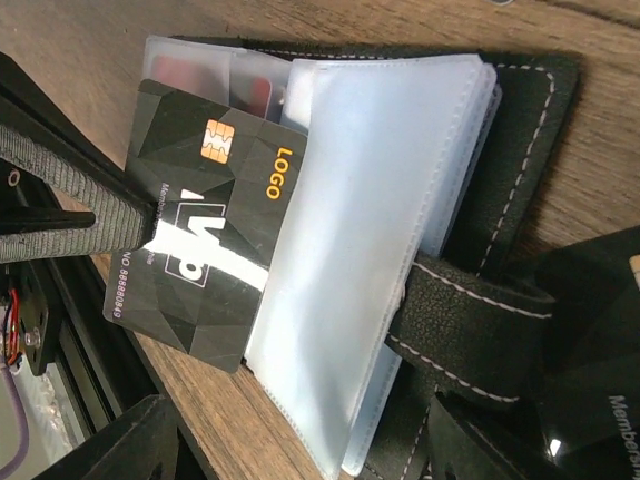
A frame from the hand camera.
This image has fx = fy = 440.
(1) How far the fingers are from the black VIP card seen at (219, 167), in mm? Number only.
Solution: 74
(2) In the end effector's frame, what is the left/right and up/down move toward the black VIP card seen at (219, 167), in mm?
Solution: 24 to the left and 43 up
